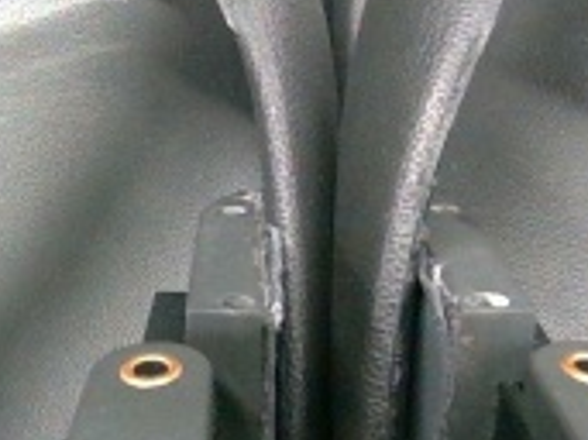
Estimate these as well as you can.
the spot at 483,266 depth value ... 9 centimeters
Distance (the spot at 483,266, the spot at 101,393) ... 4 centimeters
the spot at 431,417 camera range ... 8 centimeters
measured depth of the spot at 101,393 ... 7 centimeters
